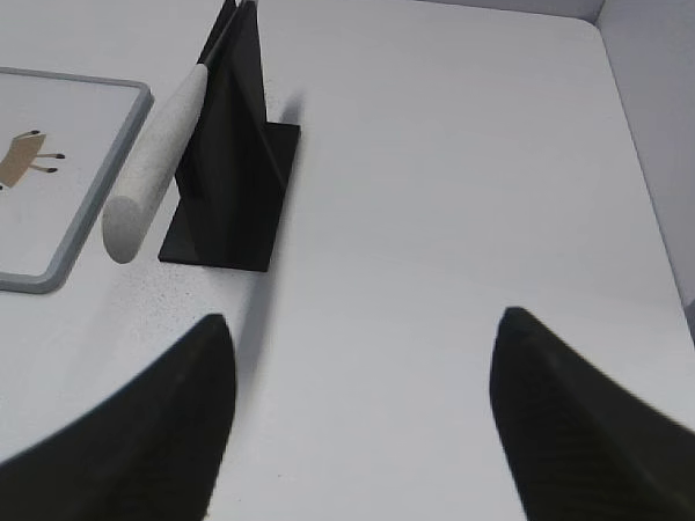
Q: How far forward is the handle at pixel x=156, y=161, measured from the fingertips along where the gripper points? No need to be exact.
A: 6 in
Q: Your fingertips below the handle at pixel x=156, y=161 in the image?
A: yes
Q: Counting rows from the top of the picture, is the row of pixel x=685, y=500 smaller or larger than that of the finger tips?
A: larger
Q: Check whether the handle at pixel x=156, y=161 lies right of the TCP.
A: no
